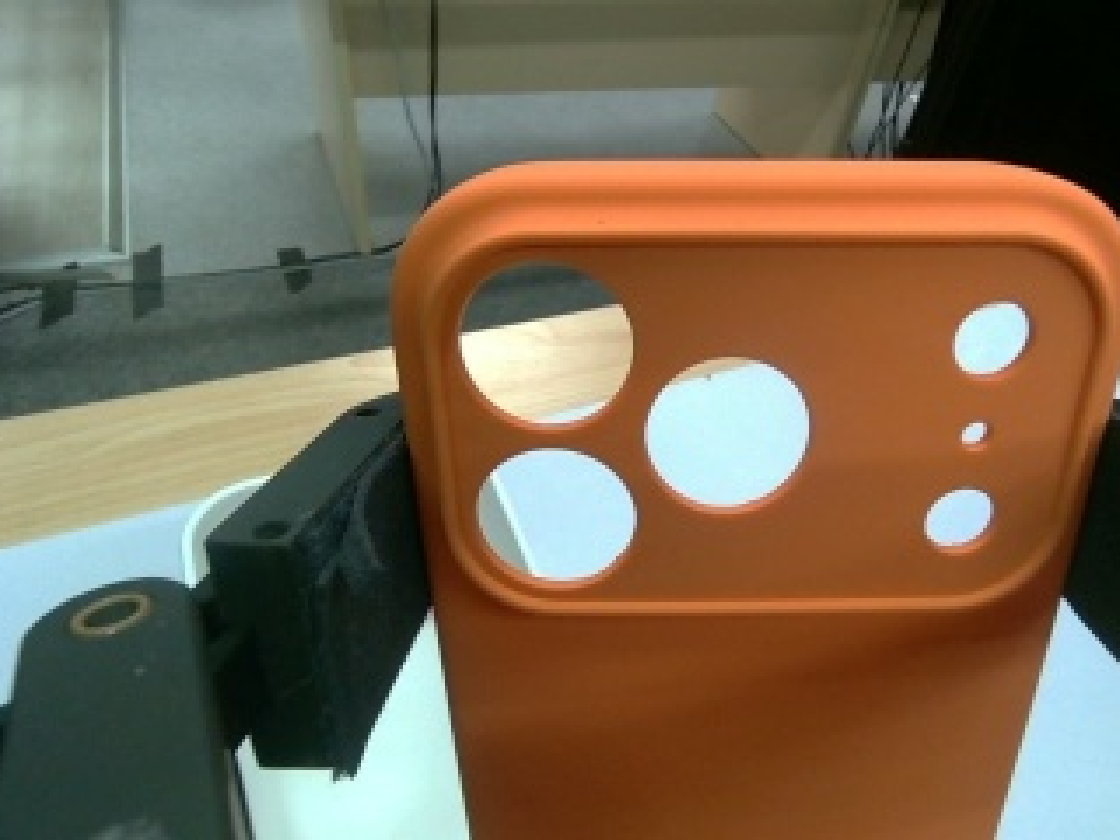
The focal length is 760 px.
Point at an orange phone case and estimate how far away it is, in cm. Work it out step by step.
Position in the image: (768, 687)
Opposite edges: (423, 502), (1084, 496)
Span in the image = sqrt((1084 - 423)^2 + (502 - 496)^2) = 661 px
Real span ≈ 7.4 cm
Distance from the camera = focal length * real span / span in the image = 760 * 7.4 / 661 = 8.5 cm
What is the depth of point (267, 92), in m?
2.009
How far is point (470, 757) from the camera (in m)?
0.097
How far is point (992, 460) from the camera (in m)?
0.083
